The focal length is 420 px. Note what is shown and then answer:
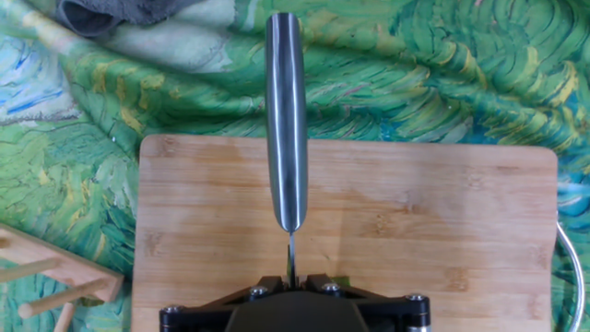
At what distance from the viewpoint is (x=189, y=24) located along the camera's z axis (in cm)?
35.6

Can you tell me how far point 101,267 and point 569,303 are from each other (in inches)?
15.21

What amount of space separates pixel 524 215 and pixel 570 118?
95 mm

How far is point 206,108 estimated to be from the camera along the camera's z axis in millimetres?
332

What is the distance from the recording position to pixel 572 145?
347 millimetres

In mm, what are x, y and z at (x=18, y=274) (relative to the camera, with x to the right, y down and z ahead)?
(-195, 71, 290)

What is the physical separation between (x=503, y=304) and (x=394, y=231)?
0.103m

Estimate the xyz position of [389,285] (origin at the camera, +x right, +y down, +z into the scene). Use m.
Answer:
(0.072, 0.090, 0.330)

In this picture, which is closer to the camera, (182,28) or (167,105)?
(167,105)

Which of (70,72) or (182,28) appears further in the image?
(182,28)

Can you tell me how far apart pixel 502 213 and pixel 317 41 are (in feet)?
0.680

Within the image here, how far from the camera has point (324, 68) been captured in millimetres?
337

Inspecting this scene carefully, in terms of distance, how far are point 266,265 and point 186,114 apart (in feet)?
0.452

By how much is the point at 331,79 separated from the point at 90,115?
0.197 metres

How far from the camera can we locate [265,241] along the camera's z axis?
0.333 m

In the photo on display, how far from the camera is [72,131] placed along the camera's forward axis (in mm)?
356

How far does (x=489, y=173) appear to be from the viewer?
13.15 inches

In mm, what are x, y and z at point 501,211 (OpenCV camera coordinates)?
(161, 31, 332)

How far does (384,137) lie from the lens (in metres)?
0.352

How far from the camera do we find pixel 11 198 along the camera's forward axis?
13.94 inches
